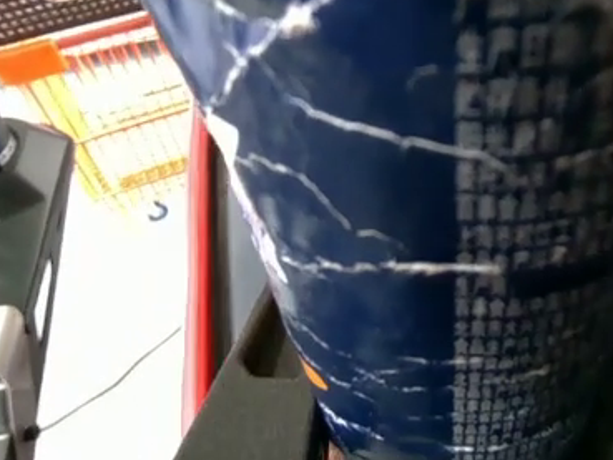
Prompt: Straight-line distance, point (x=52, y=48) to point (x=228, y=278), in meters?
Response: 0.602

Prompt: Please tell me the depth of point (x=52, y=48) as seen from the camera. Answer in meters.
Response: 0.687

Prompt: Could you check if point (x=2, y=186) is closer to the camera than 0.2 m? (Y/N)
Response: N

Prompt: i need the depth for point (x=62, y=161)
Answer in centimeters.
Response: 49.4

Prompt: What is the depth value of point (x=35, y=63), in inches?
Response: 27.3

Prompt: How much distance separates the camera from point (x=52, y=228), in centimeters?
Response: 44.6

